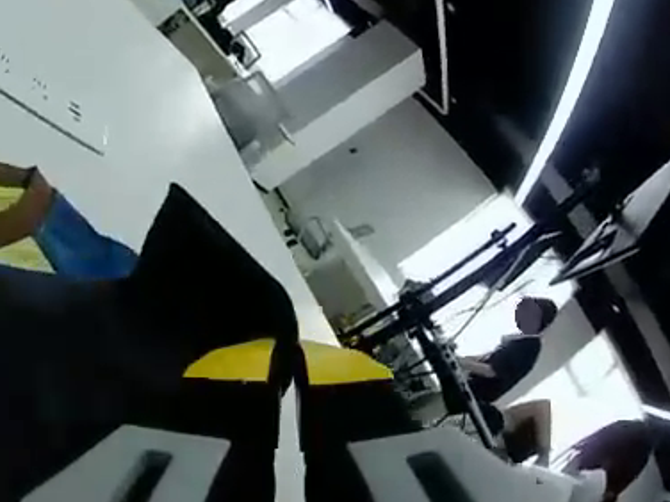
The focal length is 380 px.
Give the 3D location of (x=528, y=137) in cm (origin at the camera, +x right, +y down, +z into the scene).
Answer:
(208.5, -108.4, 348.0)

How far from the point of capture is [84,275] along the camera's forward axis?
0.17 meters

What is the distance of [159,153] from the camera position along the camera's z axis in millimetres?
371

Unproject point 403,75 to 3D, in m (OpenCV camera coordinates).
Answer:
(0.869, -2.039, 4.080)

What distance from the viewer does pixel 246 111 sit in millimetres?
2483

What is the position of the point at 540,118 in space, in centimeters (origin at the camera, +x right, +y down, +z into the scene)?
(201.7, -115.0, 305.3)

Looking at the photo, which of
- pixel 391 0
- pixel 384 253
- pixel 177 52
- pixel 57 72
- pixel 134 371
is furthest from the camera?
pixel 384 253

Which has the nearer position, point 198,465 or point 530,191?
point 198,465

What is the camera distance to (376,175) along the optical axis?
4.91 meters

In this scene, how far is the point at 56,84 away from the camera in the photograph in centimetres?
22.4

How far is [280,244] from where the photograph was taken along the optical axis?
650 millimetres

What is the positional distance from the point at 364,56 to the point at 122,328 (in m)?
4.45

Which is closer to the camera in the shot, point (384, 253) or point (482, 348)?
point (482, 348)

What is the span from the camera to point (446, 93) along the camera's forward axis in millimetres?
4272

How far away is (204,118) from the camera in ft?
2.15

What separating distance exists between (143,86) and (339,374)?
0.49 m

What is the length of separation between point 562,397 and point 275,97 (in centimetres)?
489.4

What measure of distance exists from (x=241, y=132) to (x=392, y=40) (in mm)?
2617

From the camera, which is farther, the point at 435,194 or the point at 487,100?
the point at 435,194

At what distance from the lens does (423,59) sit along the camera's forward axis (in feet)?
13.27

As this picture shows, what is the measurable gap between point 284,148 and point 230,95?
1618 mm

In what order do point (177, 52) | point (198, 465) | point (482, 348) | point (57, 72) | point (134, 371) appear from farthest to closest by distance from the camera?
point (482, 348) > point (177, 52) > point (57, 72) > point (134, 371) > point (198, 465)

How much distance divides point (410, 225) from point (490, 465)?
15.633ft
